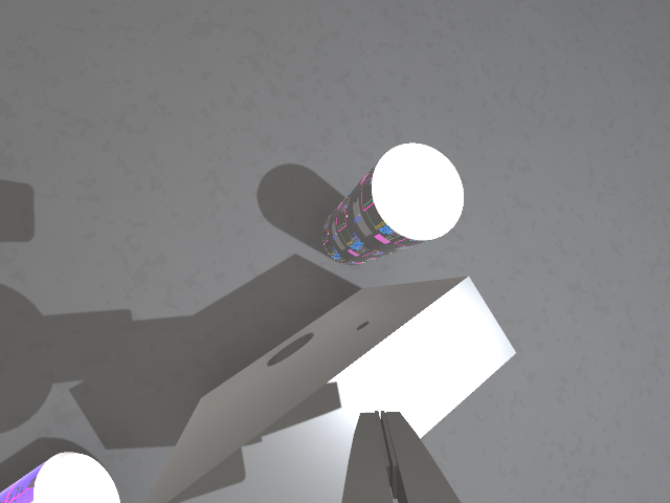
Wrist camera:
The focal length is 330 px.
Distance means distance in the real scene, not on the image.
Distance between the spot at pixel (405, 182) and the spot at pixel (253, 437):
131 mm
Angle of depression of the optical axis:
74°
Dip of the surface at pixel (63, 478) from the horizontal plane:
90°
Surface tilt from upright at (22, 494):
36°
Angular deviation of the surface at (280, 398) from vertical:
0°
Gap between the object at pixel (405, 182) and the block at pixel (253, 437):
21 mm
